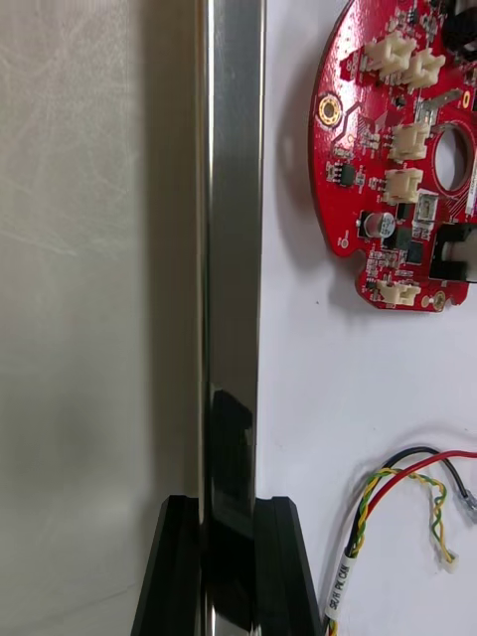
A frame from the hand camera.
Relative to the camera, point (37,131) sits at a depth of 3 inches.
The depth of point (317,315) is 5 inches.
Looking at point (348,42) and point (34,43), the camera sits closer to point (34,43).
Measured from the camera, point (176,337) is 4 inches away.
